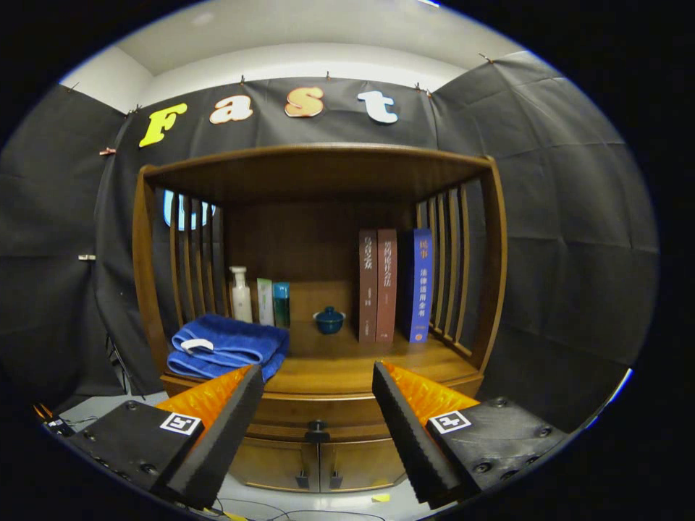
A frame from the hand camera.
Operator: Could you estimate how far the white bottle @ [241, 292] is from the camera?
(a) 14 cm (b) 50 cm (c) 26 cm (d) 7 cm
Robot: b
Operator: Estimate the camera's range to the point at [362, 271].
(a) 47 cm (b) 148 cm (c) 83 cm
Robot: a
Operator: For the log: distance between the shut drawer @ [284, 411] and the folded blue towel @ [226, 346]?
(a) 33 cm (b) 15 cm (c) 22 cm (d) 50 cm
Robot: b
Operator: What's the camera's distance to the wooden cabinet @ [317, 216]?
(a) 29 cm (b) 62 cm
Robot: b
